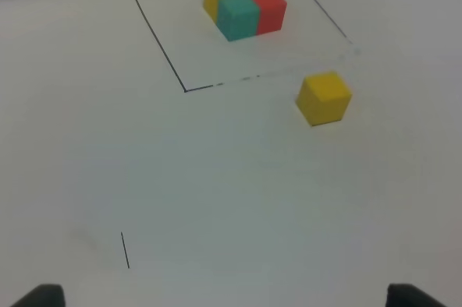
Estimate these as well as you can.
To grasp the yellow cube seen at 324,97, the jaws have to slide right.
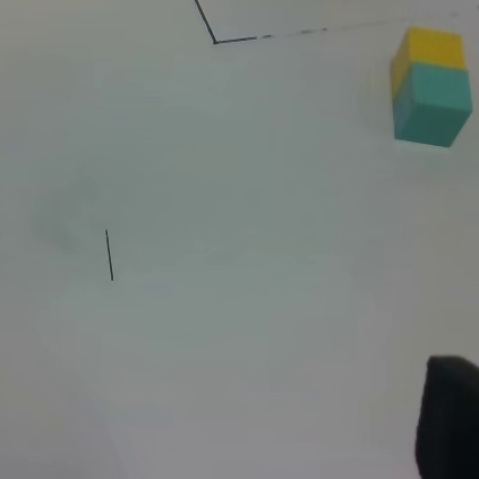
To grasp the teal cube seen at 432,104, the jaws have to slide right.
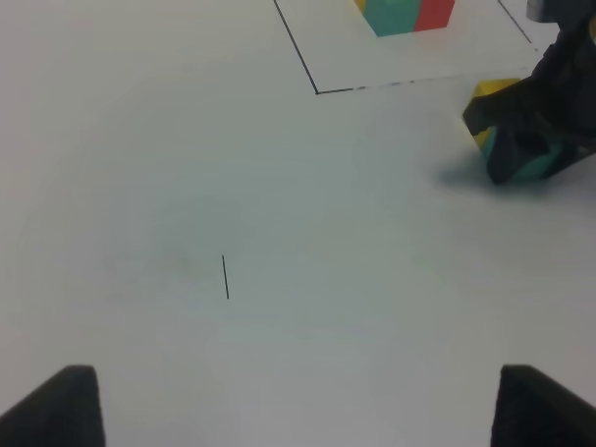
To grasp the yellow block seen at 485,85, the jaws have to slide right.
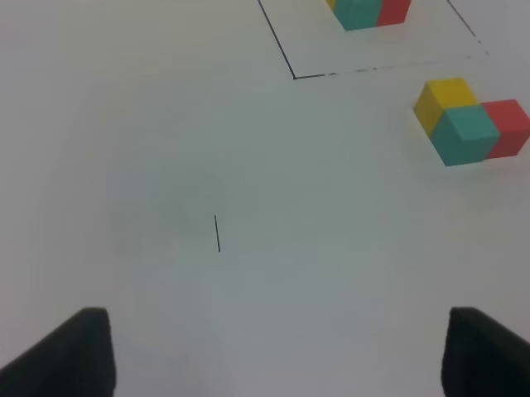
To grasp the yellow block seen at 440,95, the jaws have to slide right.
